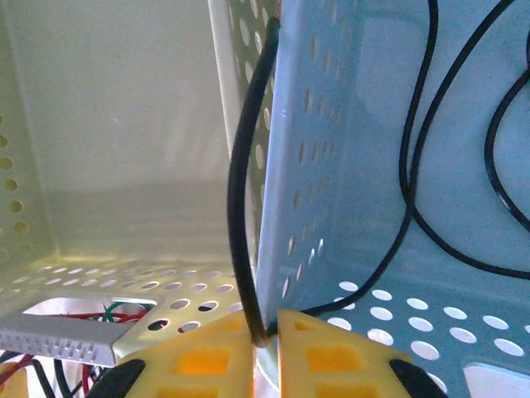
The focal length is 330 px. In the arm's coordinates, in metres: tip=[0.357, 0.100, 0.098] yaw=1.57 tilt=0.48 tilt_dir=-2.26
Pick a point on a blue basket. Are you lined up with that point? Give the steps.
Blue basket: pixel (350, 55)
Going straight down, the gripper lands at: (269, 323)
Error right in the picture: about 0.012 m
Error up in the picture: about 0.089 m
Picture right, in the arm's axes = (cos(yaw), sin(yaw)) = (cos(1.57), sin(1.57)) = (0.001, 1.000)
Picture up, in the arm's axes = (-sin(yaw), cos(yaw)) = (-1.000, 0.001)
Move = error right * picture right + error up * picture up = 0.012 * (0.001, 1.000) + 0.089 * (-1.000, 0.001) = (-0.089, 0.012) m
Target = tip + move = (0.357, 0.100) + (-0.089, 0.012) = (0.268, 0.112) m
Distance to move = sqrt((-0.089)^2 + 0.012^2) = 0.090 m
Lined up (within 0.02 m)? 0.090 >= 0.02, so no
